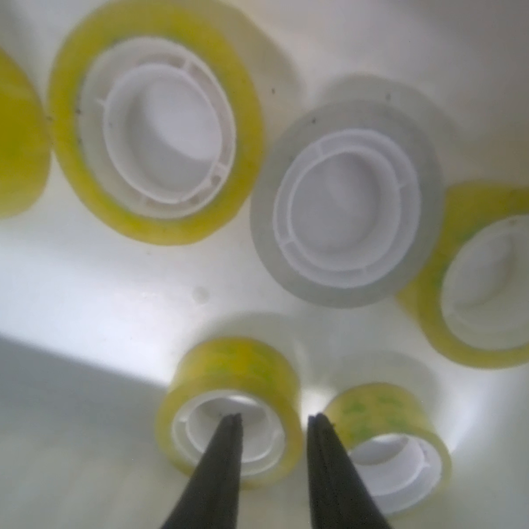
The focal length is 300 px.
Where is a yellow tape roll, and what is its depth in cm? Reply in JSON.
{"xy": [234, 375], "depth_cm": 8.9}
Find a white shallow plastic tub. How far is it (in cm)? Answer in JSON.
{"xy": [31, 322], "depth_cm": 10.2}
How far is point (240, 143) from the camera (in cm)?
6.7
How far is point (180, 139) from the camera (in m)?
0.081
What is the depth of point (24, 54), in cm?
7.7
